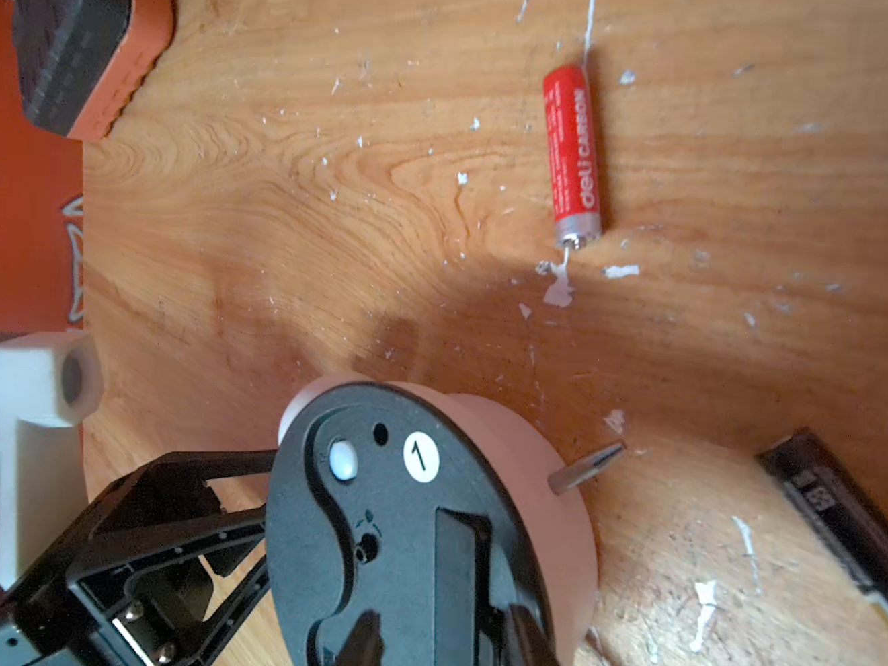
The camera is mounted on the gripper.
> Is the red battery at [569, 109] sitting left or right of the black-and-yellow battery at [882, 561] in the photo?
left
> Starting at the black-and-yellow battery at [882, 561] in the picture, would you move down or up to reach the red battery at [569, 109]?
up
